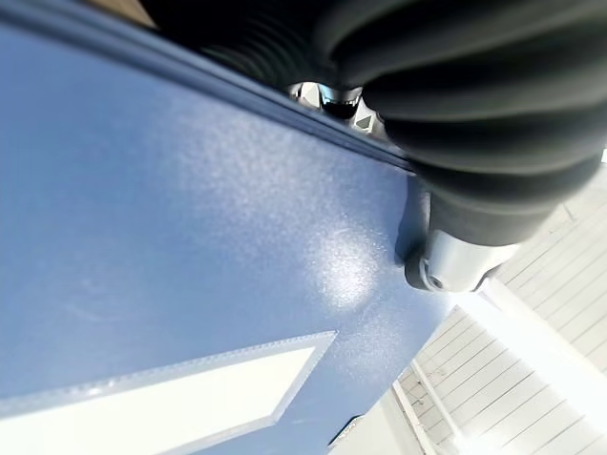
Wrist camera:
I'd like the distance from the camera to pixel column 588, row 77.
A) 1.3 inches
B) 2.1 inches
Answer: A)
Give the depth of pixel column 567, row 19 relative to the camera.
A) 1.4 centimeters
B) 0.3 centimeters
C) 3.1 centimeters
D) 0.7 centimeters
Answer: C)
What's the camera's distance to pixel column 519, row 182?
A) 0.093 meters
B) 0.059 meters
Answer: B)
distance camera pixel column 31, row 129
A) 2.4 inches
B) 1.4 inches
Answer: B)
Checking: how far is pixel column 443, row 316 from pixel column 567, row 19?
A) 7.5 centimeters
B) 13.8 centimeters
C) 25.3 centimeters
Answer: B)
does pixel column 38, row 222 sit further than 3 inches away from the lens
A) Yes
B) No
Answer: B)
